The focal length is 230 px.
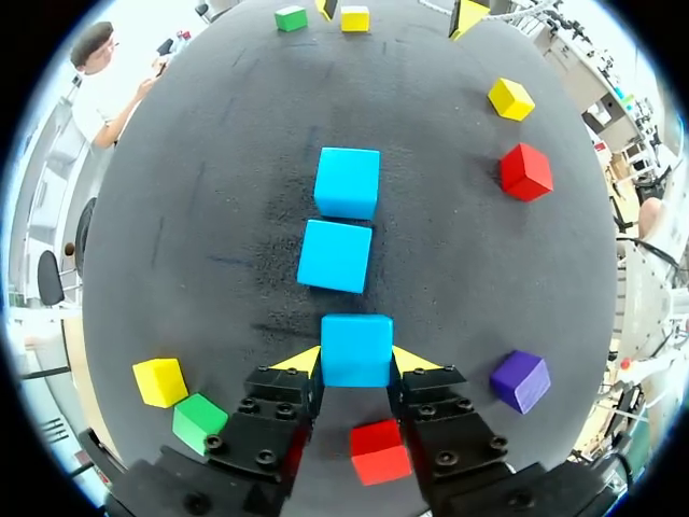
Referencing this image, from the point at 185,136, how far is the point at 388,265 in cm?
20.8

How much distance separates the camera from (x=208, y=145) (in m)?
0.136

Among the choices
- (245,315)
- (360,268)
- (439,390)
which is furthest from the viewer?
(245,315)

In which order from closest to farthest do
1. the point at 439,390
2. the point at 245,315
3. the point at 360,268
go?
the point at 439,390 < the point at 360,268 < the point at 245,315

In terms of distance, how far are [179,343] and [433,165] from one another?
8.67 inches

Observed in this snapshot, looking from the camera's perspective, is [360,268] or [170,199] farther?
[170,199]

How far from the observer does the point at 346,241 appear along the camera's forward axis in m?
0.102

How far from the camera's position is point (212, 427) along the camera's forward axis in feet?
0.314

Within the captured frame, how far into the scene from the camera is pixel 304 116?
0.140m

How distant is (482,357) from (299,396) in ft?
0.400

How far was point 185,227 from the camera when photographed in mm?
129

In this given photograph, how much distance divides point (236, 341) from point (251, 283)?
39 mm

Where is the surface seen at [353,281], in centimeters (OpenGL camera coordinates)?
(-0.1, -0.8, -10.0)

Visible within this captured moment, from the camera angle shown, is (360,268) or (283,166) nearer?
(360,268)

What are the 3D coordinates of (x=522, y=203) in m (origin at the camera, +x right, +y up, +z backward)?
(0.132, 0.048, -0.138)

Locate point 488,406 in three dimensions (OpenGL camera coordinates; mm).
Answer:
(98, -106, -122)

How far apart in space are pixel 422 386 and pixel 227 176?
16.7 centimetres

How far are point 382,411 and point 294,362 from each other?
7.7cm

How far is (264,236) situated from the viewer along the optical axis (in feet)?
0.427

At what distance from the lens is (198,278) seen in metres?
0.126

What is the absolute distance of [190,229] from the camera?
129 mm

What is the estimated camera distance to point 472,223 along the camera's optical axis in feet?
0.442

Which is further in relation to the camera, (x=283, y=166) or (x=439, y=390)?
(x=283, y=166)
